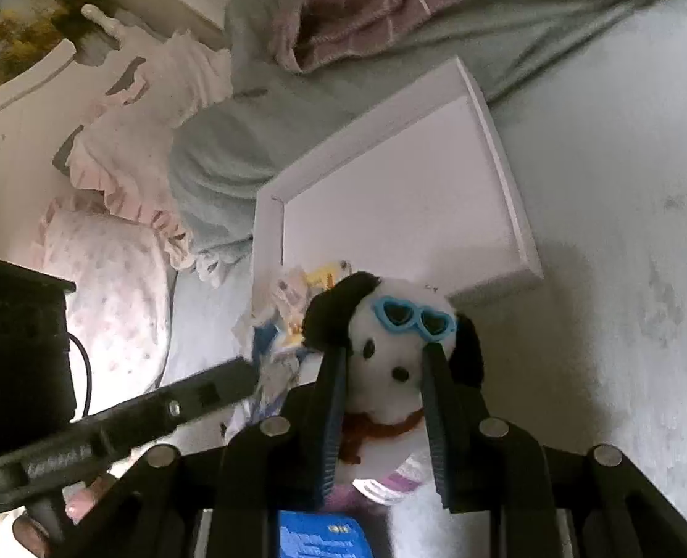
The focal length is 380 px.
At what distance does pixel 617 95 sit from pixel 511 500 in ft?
0.954

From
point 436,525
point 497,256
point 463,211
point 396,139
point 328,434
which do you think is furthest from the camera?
point 396,139

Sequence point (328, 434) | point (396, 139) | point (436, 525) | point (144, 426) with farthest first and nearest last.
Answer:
point (396, 139), point (436, 525), point (144, 426), point (328, 434)

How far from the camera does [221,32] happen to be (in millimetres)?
1045

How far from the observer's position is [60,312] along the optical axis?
0.193 metres

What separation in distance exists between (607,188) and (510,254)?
8.0 centimetres

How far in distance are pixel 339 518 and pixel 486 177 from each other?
25.6 cm

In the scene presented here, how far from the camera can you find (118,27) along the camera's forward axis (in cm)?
89.7

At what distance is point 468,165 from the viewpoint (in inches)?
11.03

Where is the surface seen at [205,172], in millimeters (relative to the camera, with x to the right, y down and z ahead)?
(-181, -134, 455)

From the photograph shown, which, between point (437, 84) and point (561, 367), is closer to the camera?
point (561, 367)

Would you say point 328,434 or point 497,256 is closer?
point 328,434

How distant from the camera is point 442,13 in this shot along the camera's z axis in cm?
24.8

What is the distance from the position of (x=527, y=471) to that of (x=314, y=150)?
362mm

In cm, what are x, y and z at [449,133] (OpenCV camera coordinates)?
(8.9, -12.5, 30.1)

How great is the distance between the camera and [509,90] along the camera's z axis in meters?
0.291

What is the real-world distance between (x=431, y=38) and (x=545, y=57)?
0.103 metres

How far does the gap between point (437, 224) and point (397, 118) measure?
12.0 centimetres

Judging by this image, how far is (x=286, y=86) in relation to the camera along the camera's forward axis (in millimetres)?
362

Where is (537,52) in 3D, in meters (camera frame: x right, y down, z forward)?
(0.164, -0.196, 0.254)

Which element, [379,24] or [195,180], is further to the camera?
[195,180]

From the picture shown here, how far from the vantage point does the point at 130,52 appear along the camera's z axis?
91.4cm

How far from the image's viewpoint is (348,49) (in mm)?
296
